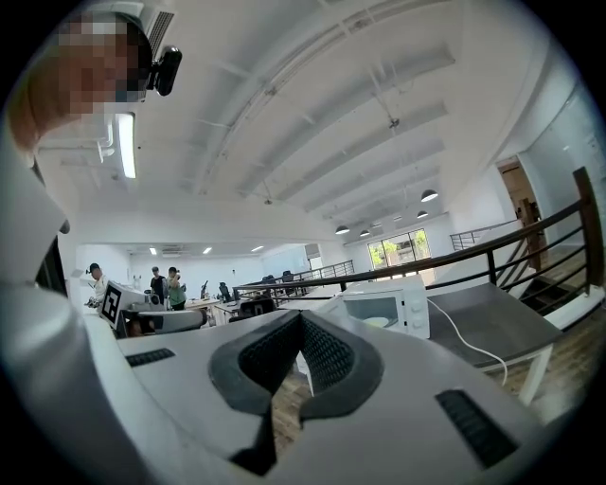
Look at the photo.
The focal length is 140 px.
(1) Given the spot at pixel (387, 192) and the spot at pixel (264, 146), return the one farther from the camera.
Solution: the spot at pixel (387, 192)
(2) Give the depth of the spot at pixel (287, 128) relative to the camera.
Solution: 7.8 feet
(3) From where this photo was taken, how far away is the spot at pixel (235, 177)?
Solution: 11.2 feet
